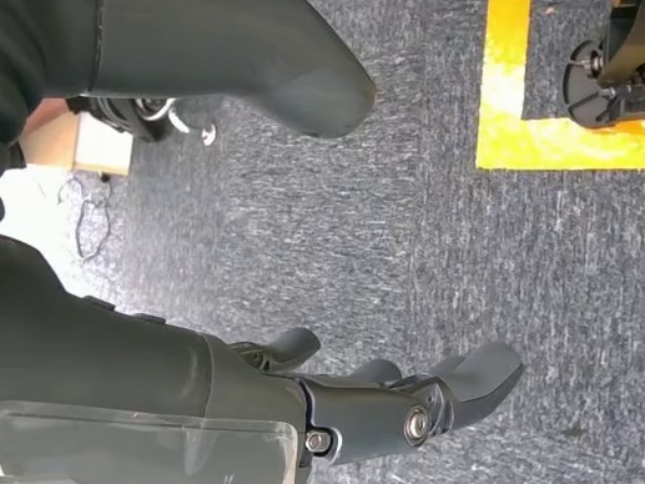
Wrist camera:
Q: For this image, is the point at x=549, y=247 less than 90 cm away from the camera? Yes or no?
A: Yes.
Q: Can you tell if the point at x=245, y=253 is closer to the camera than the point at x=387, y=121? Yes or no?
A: No.
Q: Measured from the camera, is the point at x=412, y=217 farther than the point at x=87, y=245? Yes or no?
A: No.
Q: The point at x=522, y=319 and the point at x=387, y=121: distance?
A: 39.4 cm.
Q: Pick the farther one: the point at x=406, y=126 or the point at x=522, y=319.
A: The point at x=406, y=126.
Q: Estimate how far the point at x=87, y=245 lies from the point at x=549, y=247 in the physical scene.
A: 157.7 cm.
